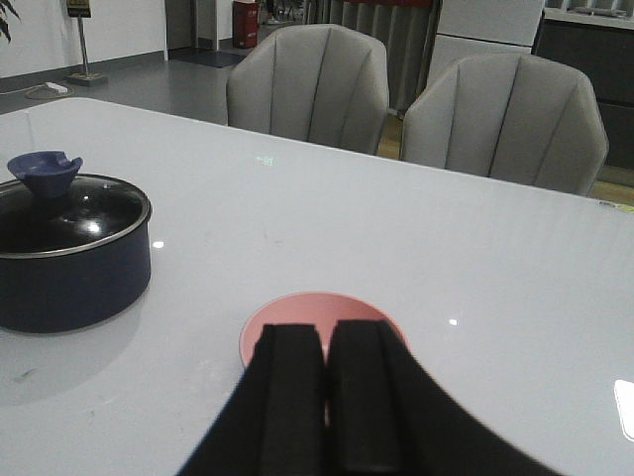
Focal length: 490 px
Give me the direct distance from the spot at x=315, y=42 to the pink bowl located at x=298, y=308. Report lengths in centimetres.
114.5 cm
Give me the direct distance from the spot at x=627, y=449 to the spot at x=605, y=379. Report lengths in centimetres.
8.2 cm
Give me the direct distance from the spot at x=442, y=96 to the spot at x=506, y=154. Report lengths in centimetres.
22.4 cm
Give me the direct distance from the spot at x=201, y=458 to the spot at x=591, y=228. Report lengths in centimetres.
80.8 cm
